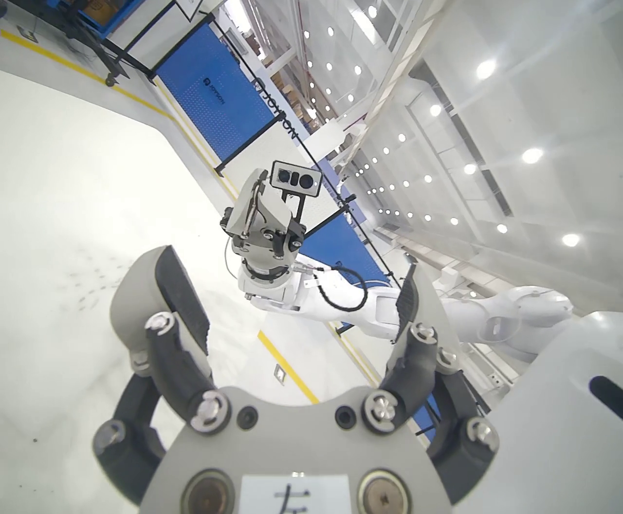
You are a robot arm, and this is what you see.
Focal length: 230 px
Prompt: How far away does the spot at pixel column 470, row 112 sit from the point where this was shot?
[A] 8.12 metres
[B] 3.70 metres
Response: [B] 3.70 metres

Prompt: Find the real distance, not the image one, between the spot at pixel column 423, row 73 and the spot at pixel column 470, row 112.
[A] 1.13 metres
[B] 7.80 metres
[C] 4.10 metres
[D] 2.15 metres
Response: [A] 1.13 metres

Prompt: Which is farther away in this picture, the spot at pixel column 386, row 21 or the spot at pixel column 497, row 229?
[A] the spot at pixel column 386, row 21
[B] the spot at pixel column 497, row 229
Response: [B] the spot at pixel column 497, row 229

Prompt: What's the distance from my viewpoint to the spot at pixel column 521, row 223?
[A] 4.12 metres
[B] 0.52 metres
[C] 1.04 metres
[D] 2.07 metres
Response: [A] 4.12 metres

Prompt: The spot at pixel column 493, row 158 — depth?
[A] 3.87 metres
[B] 2.31 metres
Response: [A] 3.87 metres

